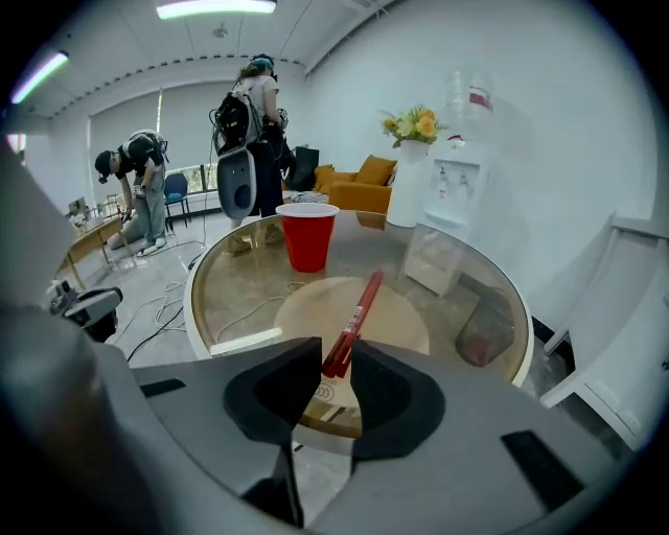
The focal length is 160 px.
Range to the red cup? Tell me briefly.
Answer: 0.180 metres, roughly.
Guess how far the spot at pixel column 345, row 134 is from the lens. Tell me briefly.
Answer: The camera is 1.665 metres from the spot at pixel column 345, row 134.
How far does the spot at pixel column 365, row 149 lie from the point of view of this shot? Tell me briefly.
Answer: It's roughly 1.468 metres from the lens.
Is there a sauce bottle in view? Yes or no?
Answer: No.
